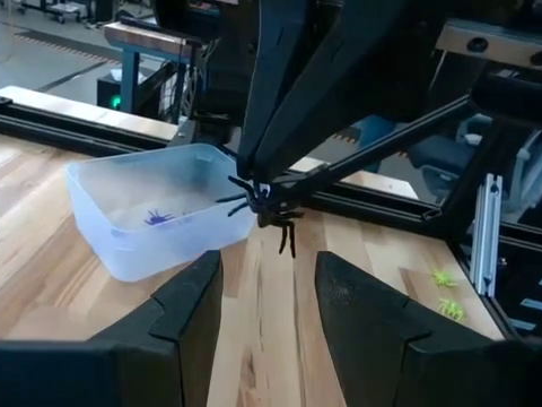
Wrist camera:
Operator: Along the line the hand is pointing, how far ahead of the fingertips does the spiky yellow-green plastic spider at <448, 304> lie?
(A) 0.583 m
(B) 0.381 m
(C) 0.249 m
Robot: (C) 0.249 m
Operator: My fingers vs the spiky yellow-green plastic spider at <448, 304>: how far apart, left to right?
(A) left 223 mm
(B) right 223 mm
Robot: (B) right 223 mm
